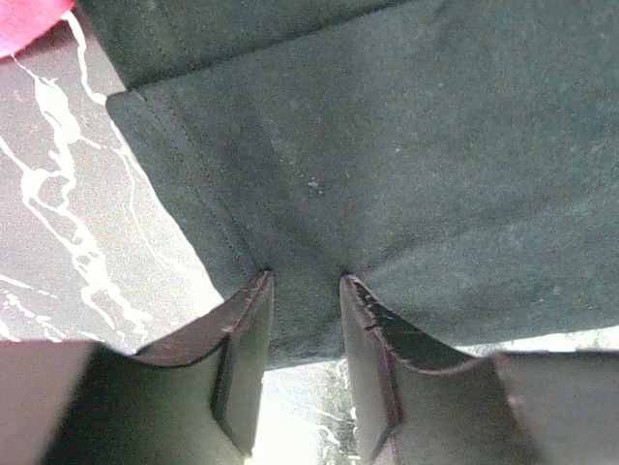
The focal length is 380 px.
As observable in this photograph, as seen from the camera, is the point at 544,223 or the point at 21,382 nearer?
the point at 21,382

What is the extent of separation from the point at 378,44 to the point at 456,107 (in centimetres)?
3.0

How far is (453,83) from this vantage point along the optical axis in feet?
0.36

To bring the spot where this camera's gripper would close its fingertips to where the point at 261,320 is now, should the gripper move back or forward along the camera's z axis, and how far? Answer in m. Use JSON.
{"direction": "back", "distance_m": 0.023}

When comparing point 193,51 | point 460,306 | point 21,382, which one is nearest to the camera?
point 21,382

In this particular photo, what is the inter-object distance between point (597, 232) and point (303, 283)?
0.11 m

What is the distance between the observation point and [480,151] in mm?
120

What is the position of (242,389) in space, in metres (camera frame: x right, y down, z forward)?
(-0.017, 0.039, 0.095)

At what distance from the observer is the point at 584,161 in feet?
0.39

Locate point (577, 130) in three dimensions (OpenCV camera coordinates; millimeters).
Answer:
(81, -32, 113)

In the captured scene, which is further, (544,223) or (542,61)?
(544,223)

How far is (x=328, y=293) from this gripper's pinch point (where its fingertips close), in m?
0.01

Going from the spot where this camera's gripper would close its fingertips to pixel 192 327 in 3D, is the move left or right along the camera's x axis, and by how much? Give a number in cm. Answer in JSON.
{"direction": "left", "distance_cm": 2.7}

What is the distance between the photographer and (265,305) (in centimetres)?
13.3

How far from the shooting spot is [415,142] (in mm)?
120

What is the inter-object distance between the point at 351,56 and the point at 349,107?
0.01 metres

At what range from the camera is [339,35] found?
105mm

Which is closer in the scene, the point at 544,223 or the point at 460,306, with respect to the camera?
the point at 544,223

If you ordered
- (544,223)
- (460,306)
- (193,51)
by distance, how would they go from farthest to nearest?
(460,306) → (544,223) → (193,51)

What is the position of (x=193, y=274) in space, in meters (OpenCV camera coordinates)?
(-0.050, 0.016, 0.160)

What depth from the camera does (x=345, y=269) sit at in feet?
0.50

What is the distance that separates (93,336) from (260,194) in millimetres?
128

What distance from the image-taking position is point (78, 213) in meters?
0.15

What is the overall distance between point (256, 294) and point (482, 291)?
0.303 feet

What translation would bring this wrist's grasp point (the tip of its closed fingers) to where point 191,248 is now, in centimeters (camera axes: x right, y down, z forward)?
(-4.6, -1.4, 0.3)

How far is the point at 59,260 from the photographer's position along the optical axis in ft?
0.54
